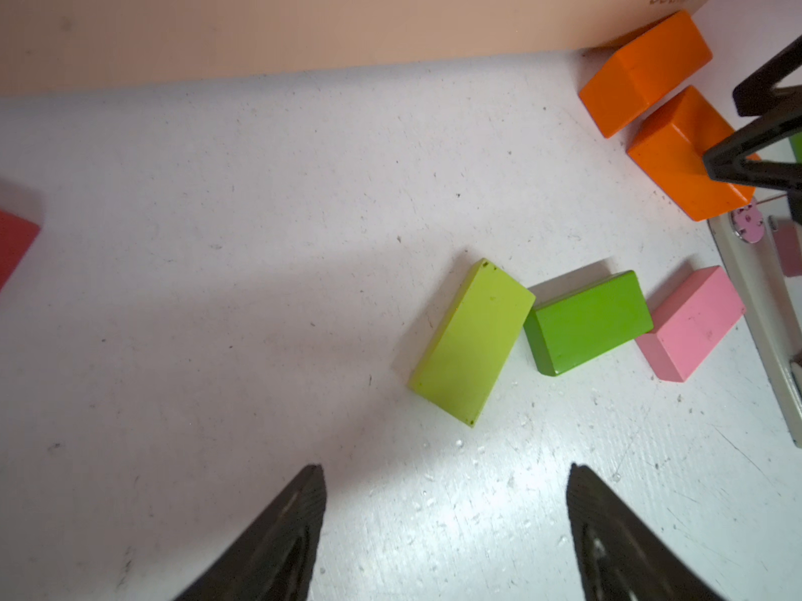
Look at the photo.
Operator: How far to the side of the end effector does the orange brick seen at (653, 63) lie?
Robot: right: 4.0 in
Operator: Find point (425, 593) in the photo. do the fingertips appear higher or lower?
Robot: higher
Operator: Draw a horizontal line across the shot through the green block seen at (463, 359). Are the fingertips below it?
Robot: yes
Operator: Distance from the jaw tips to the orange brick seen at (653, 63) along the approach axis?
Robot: roughly 5.2 in
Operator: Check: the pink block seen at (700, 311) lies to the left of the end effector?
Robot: no
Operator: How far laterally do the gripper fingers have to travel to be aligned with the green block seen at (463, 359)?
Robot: right: 0.3 in
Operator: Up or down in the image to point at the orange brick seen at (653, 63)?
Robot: up
